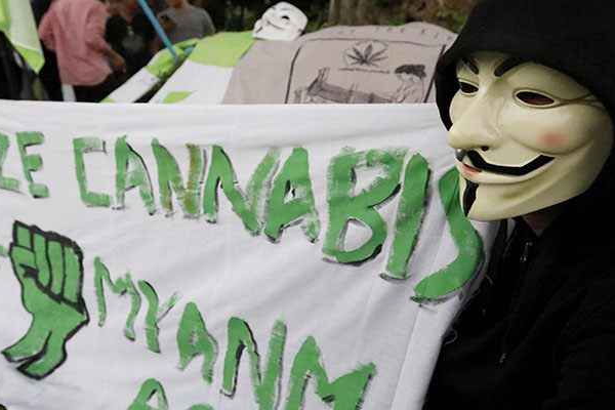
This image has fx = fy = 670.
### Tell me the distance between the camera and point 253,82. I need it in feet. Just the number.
7.2

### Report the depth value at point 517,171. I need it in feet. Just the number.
2.7

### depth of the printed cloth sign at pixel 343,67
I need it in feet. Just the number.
6.5

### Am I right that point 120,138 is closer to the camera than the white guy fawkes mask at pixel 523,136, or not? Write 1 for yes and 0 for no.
0

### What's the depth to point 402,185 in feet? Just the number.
3.7

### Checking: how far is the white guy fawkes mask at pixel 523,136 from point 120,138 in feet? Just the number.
3.1

